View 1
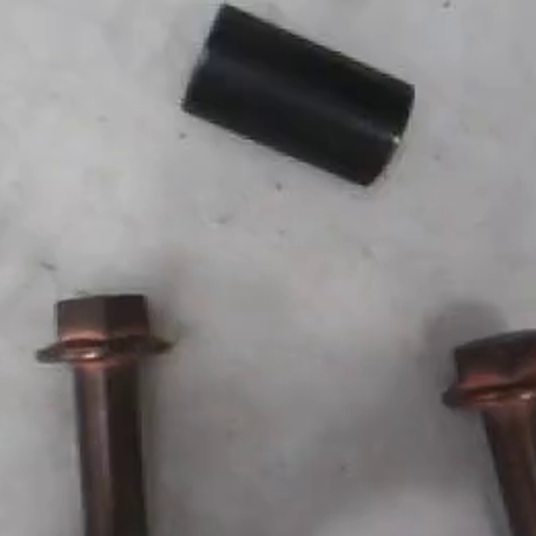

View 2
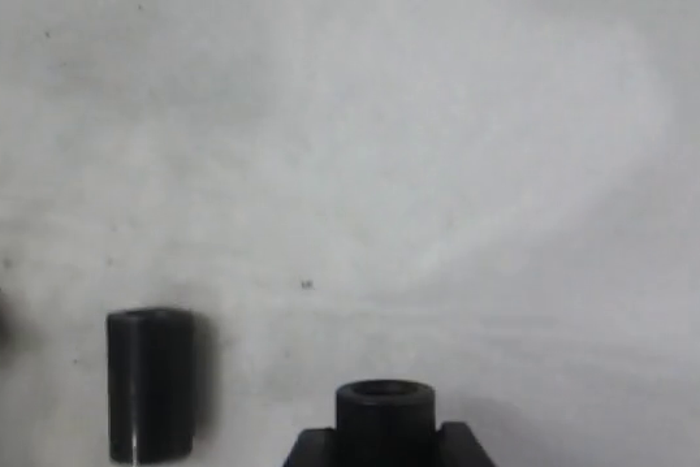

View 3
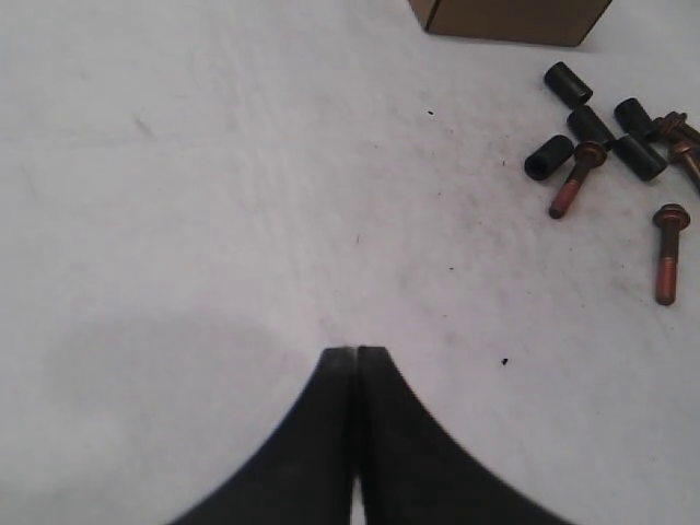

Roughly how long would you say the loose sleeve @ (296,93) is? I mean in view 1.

It's 3.3cm long.

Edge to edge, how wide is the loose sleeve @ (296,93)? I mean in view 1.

Best guess: 1.7cm.

